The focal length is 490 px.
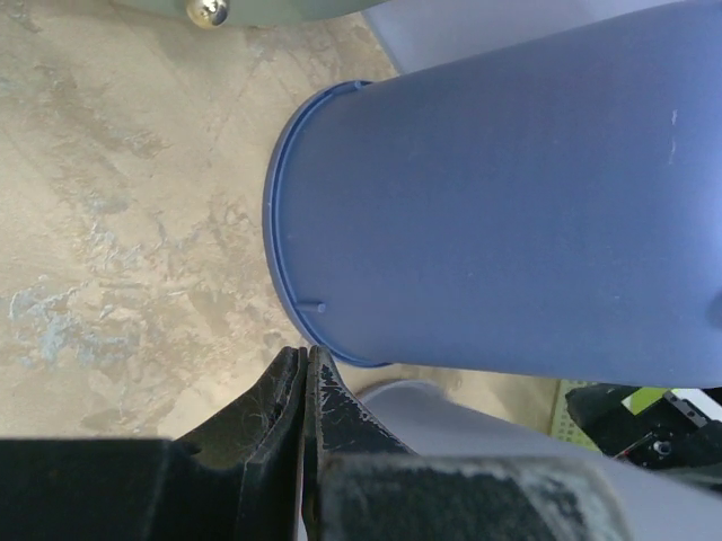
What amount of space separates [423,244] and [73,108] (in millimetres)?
202

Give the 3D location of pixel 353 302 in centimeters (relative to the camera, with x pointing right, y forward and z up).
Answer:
(-0.5, 32.4, -2.1)

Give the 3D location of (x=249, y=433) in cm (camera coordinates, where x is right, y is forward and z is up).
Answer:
(-1.8, 7.8, -2.7)

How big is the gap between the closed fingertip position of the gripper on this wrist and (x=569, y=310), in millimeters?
146

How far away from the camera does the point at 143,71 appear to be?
277 millimetres

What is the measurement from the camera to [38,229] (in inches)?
9.32

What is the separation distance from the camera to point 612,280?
0.715 ft

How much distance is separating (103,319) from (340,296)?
14.6cm

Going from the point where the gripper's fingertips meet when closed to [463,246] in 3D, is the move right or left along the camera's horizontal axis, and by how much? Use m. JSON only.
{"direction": "right", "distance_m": 0.069}

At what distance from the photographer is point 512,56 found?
0.863ft

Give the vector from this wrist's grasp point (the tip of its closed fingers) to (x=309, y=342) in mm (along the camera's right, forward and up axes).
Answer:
(-24, 226, -30)

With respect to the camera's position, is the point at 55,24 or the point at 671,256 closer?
the point at 671,256

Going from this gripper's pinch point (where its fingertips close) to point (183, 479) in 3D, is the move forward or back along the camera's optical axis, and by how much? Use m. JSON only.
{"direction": "back", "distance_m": 0.113}

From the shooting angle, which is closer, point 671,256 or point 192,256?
point 671,256

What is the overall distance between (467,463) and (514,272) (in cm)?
22.2

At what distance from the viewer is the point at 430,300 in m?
0.284

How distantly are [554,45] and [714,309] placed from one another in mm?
143

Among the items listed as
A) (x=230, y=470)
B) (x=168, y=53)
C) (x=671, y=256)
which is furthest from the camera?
(x=168, y=53)

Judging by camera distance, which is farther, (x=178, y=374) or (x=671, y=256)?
(x=178, y=374)

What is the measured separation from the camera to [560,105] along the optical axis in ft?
0.747

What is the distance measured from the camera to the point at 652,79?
0.680ft

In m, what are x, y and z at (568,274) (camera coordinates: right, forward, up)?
(0.095, 0.228, -0.002)

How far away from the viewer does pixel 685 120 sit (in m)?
0.198

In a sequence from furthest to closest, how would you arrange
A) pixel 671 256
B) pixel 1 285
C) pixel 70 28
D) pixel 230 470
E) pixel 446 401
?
1. pixel 446 401
2. pixel 70 28
3. pixel 1 285
4. pixel 671 256
5. pixel 230 470

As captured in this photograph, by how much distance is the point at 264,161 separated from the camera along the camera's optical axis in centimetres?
34.2

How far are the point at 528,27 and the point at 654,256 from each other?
27.0 centimetres

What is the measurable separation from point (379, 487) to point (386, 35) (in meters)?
0.469
